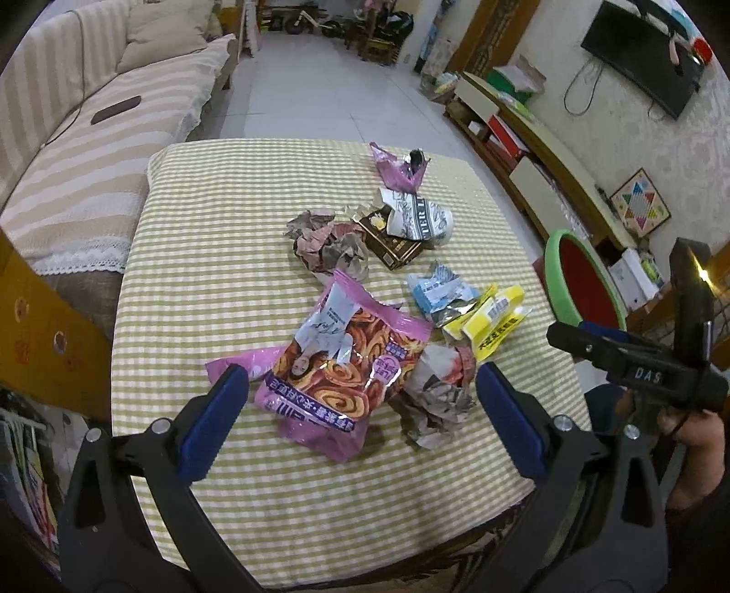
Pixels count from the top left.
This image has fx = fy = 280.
Q: I'd like the distance from the camera to the pink snack bag near 347,361. Round it.
A: 0.18 m
Q: Which one's nearer, the low cabinet near 539,151 or the crumpled paper ball near 436,397?
A: the crumpled paper ball
Q: Compute the depth of the green-rimmed red bin near 584,278 in camera coordinates. Round it.
A: 0.46 m
Q: How far off is the printed paper cup near 420,219 from whoever took this picture? Round it.
A: 0.30 m
Q: Measure the straight-line distance from the low cabinet near 539,151 to the blue-white wrapper near 434,292. Round it.
A: 1.38 m
Q: i need the depth for the blue-white wrapper near 434,292
Round it.
A: 0.27 m
Q: the yellow packet near 491,319 further from lens than the brown box near 393,242
A: no
Q: depth of the green-checked table near 228,256
Round it.
A: 0.26 m
